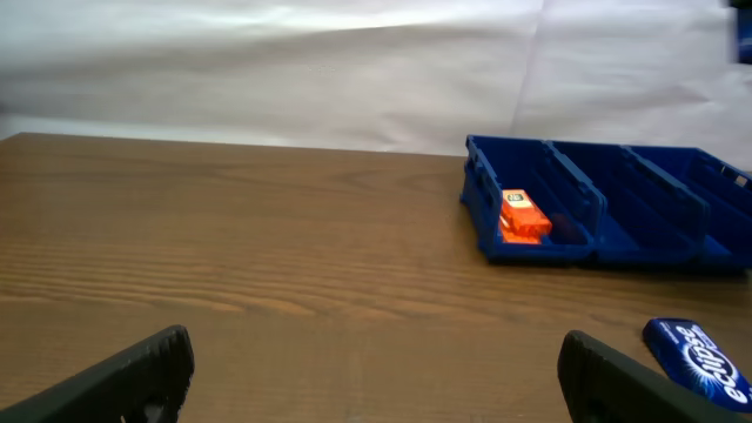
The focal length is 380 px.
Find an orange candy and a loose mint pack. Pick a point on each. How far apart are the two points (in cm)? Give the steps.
Orange candy: at (523, 217), depth ≈ 38.7 cm
Loose mint pack: at (693, 357), depth ≈ 27.3 cm
Offset across the image ≈ 12.6 cm
Depth offset = 38.7 − 27.3 = 11.4 cm
Straight-line distance = √(offset across the image² + depth offset²) = √(12.6² + 11.4²) = 17.0 cm
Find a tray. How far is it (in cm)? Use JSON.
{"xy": [588, 212], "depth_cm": 36.5}
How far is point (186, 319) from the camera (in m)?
0.31
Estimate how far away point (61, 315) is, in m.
0.31
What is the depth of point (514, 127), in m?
0.59
